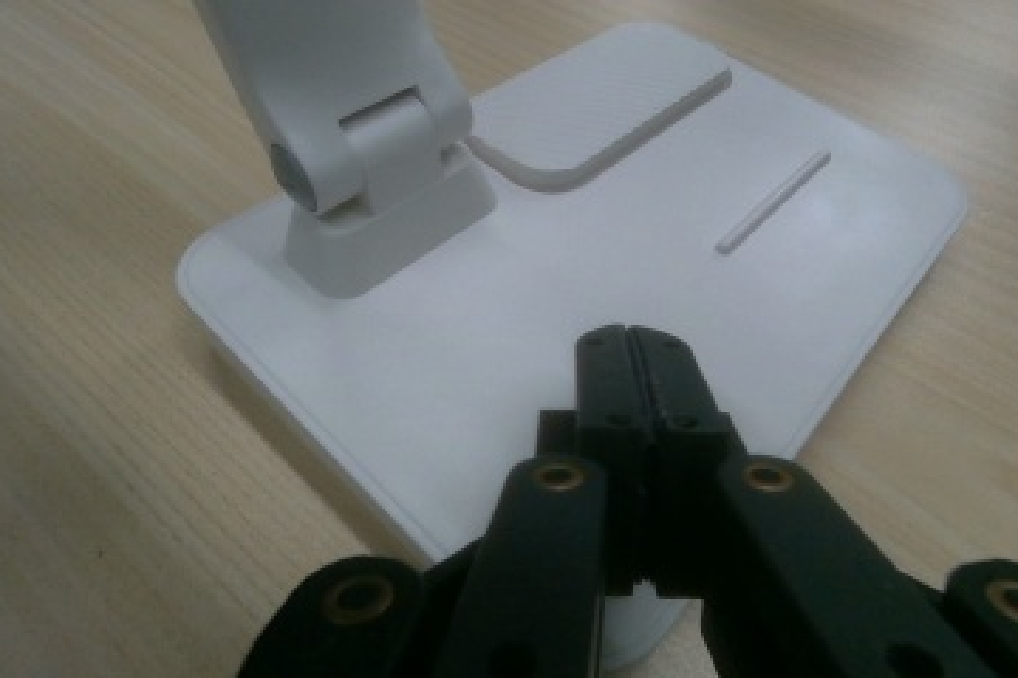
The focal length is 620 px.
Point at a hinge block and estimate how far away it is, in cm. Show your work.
Pixel: (374, 182)
Edge pixels: (370, 107), (413, 193)
Apparent size = sqrt((413 - 370)**2 + (193 - 107)**2) = 96 px
True size ~ 1.8 cm
Distance from the camera = focal length * true size / apparent size = 620 * 1.8 / 96 = 11.6 cm
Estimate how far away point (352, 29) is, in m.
0.107
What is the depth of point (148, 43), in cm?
21.2
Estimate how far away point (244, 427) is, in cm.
12.4
